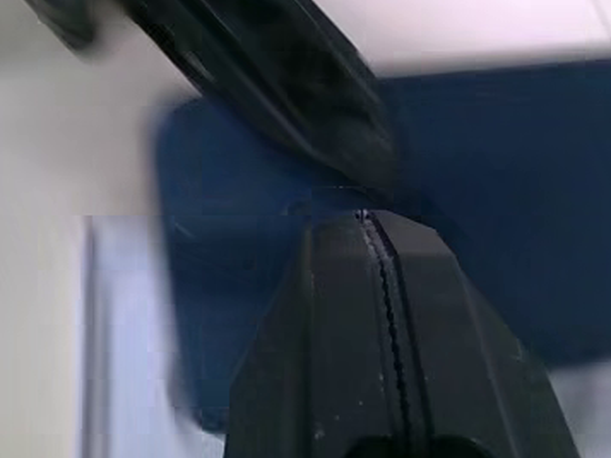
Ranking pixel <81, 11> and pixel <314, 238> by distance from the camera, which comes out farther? Pixel <81, 11>.
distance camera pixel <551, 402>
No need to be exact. 0.07 metres.
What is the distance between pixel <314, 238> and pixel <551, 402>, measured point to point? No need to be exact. 0.03 metres.
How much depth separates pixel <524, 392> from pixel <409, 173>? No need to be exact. 0.06 metres.
